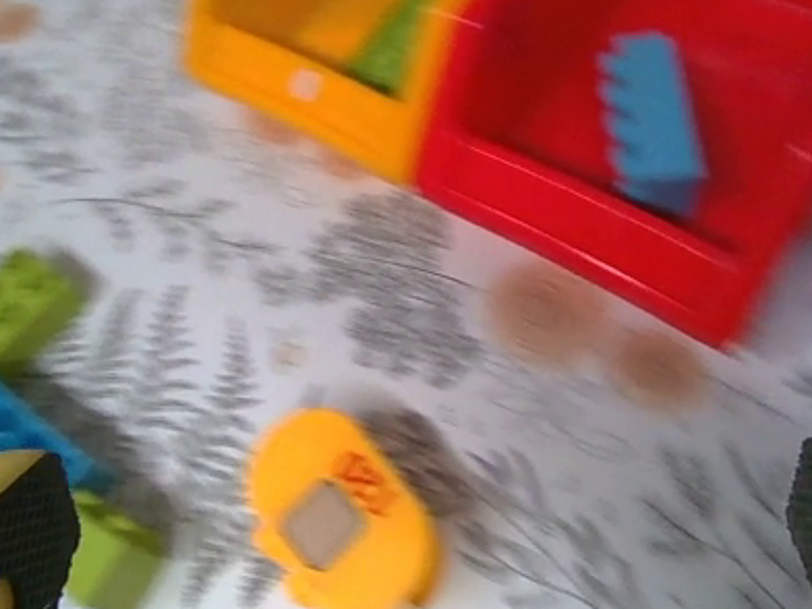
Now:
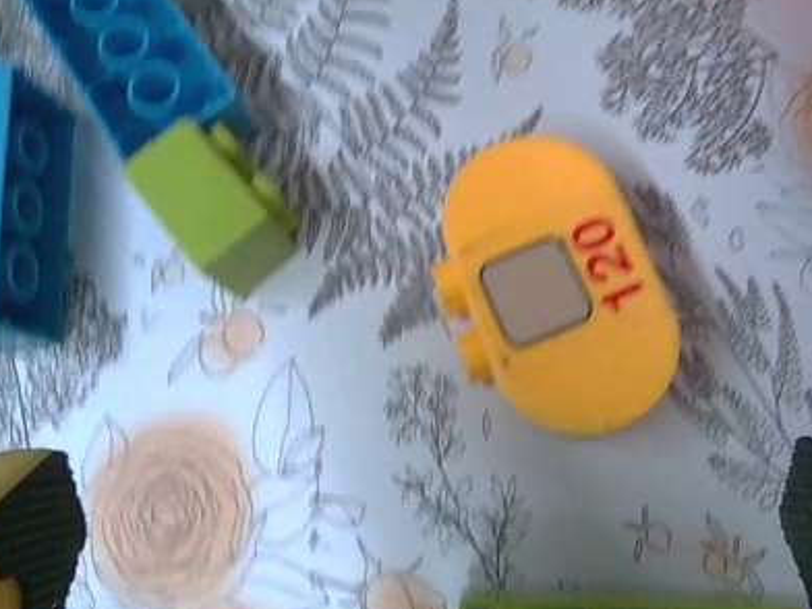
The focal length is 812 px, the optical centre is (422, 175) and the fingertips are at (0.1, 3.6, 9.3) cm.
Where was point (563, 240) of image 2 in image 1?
[328, 479]
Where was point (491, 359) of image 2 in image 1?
[307, 586]
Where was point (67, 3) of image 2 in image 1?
out of view
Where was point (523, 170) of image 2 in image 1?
[296, 439]
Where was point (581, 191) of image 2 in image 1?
[332, 439]
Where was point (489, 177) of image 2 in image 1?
[277, 452]
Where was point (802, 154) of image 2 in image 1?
[506, 347]
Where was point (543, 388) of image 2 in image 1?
[351, 593]
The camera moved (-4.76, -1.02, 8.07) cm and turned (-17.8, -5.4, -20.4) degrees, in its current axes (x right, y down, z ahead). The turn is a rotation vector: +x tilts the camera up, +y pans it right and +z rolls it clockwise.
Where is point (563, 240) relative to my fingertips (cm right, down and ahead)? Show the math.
Same point in image 1: (328, 479)
Lens distortion: small
Corrected for the turn = (328, 479) rotated by (17.8, 5.4, 20.4) degrees = (357, 182)
Shift in x = 357 - 563 = -206 px
Pixels from centre = 357 - 422 = -65 px
Depth = (focal length · move right - pixels from centre · move ahead) / shift = (812 · (-4.76) - (-65) · 8.07) / (-206) = (-3865.12 - (-524.55)) / (-206) = -3340.57 / (-206) = 16.2 cm
Right of the camera = (x - centre x) · depth / focal length = (563 - 422) · 16.2 / 812 = 2.8 cm
Down from the camera = (y - centre y) · depth / focal length = (240 - 175) · 16.2 / 812 = 1.3 cm
From the fingertips = (right, down, depth) - fingertips = (2.8, 1.3, 16.2) - (0.1, 3.6, 9.3) = (2.7, -2.3, 6.9) cm
Between the fingers? no
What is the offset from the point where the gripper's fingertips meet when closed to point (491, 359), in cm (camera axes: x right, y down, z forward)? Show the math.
Same point in image 1: (307, 586)
Lens distortion: small
Corrected for the turn = (307, 586) rotated by (17.8, 5.4, 20.4) degrees = (310, 261)
Shift in x = 310 - 491 = -181 px
Pixels from centre = 310 - 422 = -112 px
Depth = (focal length · move right - pixels from centre · move ahead) / shift = (812 · (-4.76) - (-112) · 8.07) / (-181) = (-3865.12 - (-903.84)) / (-181) = -2961.28 / (-181) = 16.4 cm
Right of the camera = (x - centre x) · depth / focal length = (491 - 422) · 16.4 / 812 = 1.4 cm
Down from the camera = (y - centre y) · depth / focal length = (359 - 175) · 16.4 / 812 = 3.7 cm
From the fingertips = (right, down, depth) - fingertips = (1.4, 3.7, 16.4) - (0.1, 3.6, 9.3) = (1.3, 0.1, 7.1) cm
Between the fingers? no
